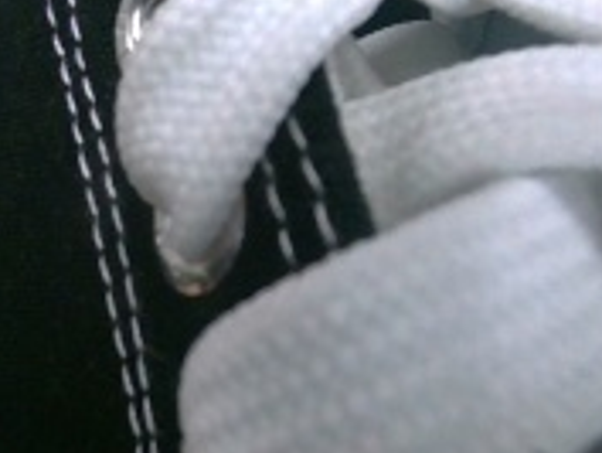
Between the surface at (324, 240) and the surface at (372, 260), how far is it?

0.4 cm.

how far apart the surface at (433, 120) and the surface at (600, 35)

1.4 cm.

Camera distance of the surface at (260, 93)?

5.4 cm.

